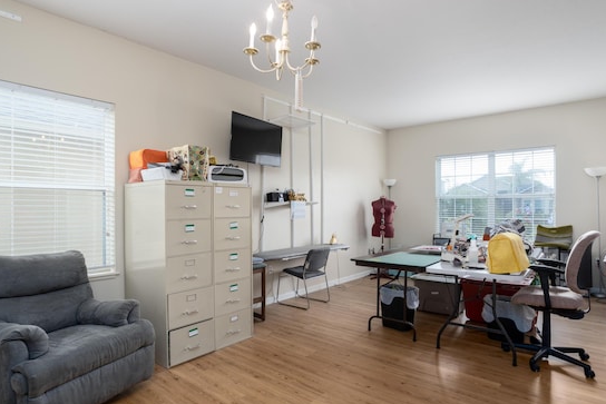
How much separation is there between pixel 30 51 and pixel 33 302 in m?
1.94

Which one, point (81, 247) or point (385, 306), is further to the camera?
point (385, 306)

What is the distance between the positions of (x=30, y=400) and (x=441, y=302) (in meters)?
3.99

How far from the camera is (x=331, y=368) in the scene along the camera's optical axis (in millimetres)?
2937

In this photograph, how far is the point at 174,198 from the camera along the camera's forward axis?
3.01 metres

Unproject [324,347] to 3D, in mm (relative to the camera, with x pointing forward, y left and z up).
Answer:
(3381, -201, -1367)

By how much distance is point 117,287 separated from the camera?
3304 millimetres

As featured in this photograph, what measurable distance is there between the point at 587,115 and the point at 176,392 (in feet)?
21.2

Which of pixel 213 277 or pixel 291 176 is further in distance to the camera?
pixel 291 176

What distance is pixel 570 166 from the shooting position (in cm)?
561

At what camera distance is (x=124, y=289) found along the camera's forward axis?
3367 mm

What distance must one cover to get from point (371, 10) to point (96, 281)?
3.26 metres

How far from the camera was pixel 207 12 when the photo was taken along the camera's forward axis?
9.82ft

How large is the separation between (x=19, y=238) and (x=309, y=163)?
12.2 feet

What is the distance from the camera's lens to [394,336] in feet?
12.0

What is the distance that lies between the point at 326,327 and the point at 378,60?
2941 millimetres

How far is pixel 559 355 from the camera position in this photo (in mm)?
2951

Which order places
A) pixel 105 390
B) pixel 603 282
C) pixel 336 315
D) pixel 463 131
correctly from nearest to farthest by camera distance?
pixel 105 390 < pixel 336 315 < pixel 603 282 < pixel 463 131

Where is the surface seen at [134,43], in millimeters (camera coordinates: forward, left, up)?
(3517, 1626, 1519)

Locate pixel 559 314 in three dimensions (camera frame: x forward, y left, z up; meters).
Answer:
(2.93, -2.05, -0.90)

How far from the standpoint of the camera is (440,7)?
9.66 ft

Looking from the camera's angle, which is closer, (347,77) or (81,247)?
(81,247)

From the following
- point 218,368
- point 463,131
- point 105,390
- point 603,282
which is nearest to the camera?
point 105,390
